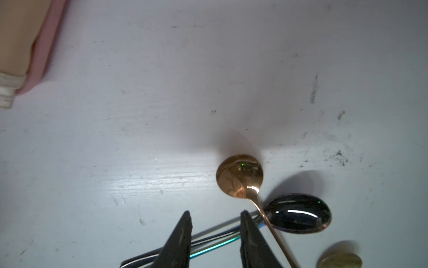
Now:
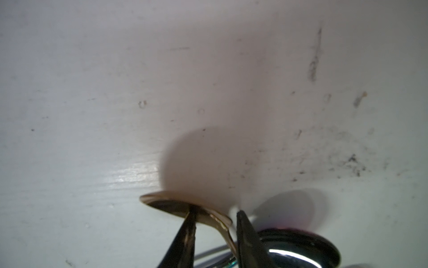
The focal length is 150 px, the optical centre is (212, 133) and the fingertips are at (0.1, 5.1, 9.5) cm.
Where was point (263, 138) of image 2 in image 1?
[282, 137]
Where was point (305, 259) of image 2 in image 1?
[308, 213]
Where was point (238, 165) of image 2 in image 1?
[265, 153]
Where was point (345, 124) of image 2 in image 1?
[333, 130]
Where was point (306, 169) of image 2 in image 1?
[309, 159]
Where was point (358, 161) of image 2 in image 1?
[342, 155]
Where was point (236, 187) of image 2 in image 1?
[263, 169]
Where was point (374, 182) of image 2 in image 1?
[354, 171]
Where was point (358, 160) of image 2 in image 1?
[342, 154]
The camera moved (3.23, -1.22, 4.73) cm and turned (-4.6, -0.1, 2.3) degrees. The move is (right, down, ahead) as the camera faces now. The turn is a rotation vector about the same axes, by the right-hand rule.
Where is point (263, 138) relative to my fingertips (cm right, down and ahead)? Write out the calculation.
Same point in image 1: (282, 137)
Lens distortion: small
Corrected for the turn = (282, 137) rotated by (4.6, 0.1, -2.3) degrees = (282, 122)
Parallax in x = 282 − 263 = 19 px
Pixels from centre = 282 − 212 = 70 px
Depth = (focal length × move right − pixels from centre × move ahead) / parallax = (150 × 3.23 − 70 × 4.73) / 19 = (484.5 − 331.1) / 19 = 153.4 / 19 = 8.1 cm
Right of the camera = (x − centre x) × depth / focal length = (263 − 212) × 8.1 / 150 = 2.8 cm
Down from the camera = (y − centre y) × depth / focal length = (138 − 133) × 8.1 / 150 = 0.3 cm
Offset = (right, down, depth) − fingertips = (2.8, 0.3, 8.1) − (0.1, 5.1, 9.5) = (2.7, -4.8, -1.4) cm
Between the fingers? no
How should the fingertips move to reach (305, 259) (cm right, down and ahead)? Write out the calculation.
Same point in image 1: (308, 213)
Lens distortion: small
Corrected for the turn = (308, 213) rotated by (4.6, 0.1, -2.3) degrees = (308, 195)
Parallax in y = 195 − 259 = -64 px
Pixels from centre = 195 − 133 = 62 px
Depth = (focal length × move down − pixels from centre × move ahead) / parallax = (150 × (-1.22) − 62 × 4.73) / (-64) = (-183 − 293.26) / (-64) = -476.26 / (-64) = 7.4 cm
Right of the camera ≈ 4.6 cm
Down from the camera ≈ 5.8 cm
Offset = (right, down, depth) − fingertips = (4.6, 5.8, 7.4) − (0.1, 5.1, 9.5) = (4.5, 0.7, -2.1) cm
Between the fingers? maybe
